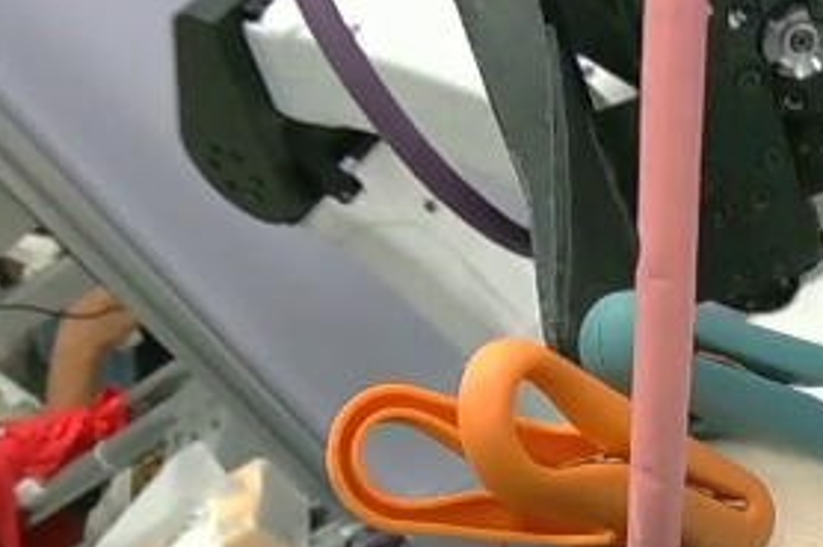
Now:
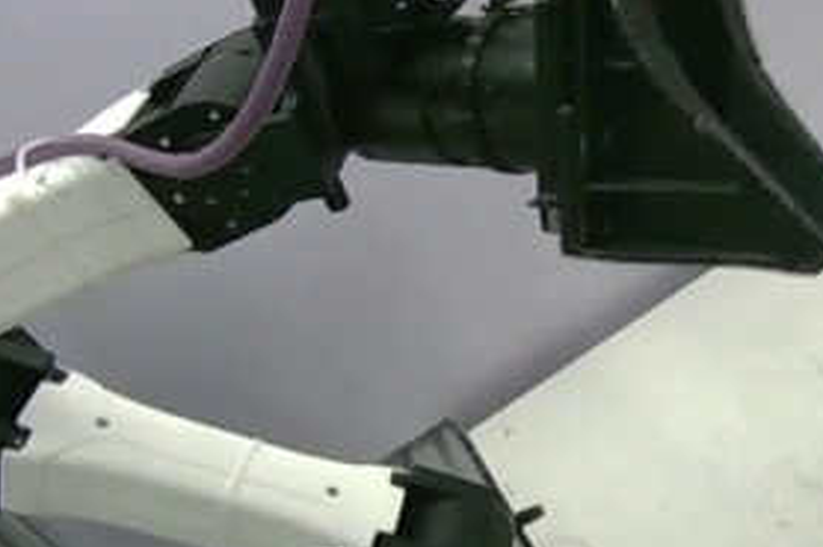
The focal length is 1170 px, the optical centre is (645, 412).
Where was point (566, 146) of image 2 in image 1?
moved
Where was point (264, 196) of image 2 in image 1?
moved
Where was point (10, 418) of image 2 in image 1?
moved
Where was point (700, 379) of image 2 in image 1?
out of view
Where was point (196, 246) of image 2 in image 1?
moved
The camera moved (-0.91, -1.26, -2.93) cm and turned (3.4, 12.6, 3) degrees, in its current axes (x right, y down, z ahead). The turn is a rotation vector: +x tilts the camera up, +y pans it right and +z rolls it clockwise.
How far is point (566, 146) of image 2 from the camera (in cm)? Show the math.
In image 1: it moved, so can't triangulate
Depth by eye ≈ 38.4 cm
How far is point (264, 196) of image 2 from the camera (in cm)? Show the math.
In image 1: it moved, so can't triangulate
Depth by eye ≈ 43.2 cm
